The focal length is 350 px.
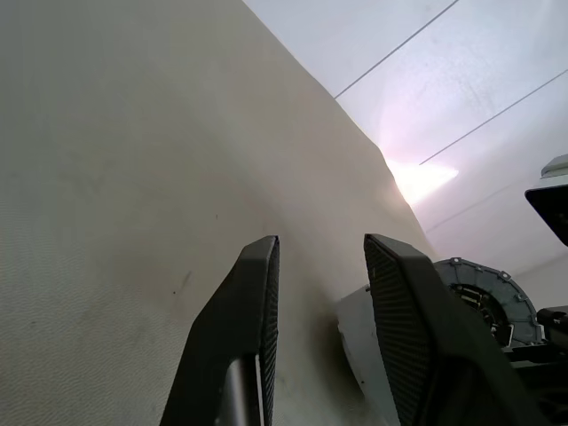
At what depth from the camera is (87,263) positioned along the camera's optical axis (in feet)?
0.433

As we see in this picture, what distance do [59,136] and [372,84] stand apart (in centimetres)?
67.2

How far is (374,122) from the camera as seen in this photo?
785 mm

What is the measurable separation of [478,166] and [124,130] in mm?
965

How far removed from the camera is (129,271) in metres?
0.144

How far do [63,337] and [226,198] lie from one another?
0.131 meters

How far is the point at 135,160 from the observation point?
18.0 centimetres

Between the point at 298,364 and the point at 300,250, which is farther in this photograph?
the point at 300,250

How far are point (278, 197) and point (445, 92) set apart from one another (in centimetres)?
65.0

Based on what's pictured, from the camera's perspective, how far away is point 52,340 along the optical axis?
0.110 m

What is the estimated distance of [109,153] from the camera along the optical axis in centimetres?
16.8

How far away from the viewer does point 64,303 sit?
0.119 metres

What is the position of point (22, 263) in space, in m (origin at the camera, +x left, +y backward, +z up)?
(0.087, -0.114, -0.016)

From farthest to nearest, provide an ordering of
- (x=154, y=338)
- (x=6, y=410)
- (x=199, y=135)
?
(x=199, y=135) > (x=154, y=338) > (x=6, y=410)

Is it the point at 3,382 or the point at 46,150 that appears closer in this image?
the point at 3,382

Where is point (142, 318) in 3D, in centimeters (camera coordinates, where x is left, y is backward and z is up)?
(5.7, -13.8, -4.1)

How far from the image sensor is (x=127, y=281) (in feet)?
0.464

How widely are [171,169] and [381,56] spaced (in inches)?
23.86

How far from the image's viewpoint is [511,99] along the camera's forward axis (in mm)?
803

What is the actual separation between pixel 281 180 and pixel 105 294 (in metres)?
0.200

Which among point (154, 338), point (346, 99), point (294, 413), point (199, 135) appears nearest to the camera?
point (154, 338)

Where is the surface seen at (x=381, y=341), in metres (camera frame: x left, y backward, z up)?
(-0.026, -0.093, -0.034)

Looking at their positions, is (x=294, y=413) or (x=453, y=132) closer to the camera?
(x=294, y=413)
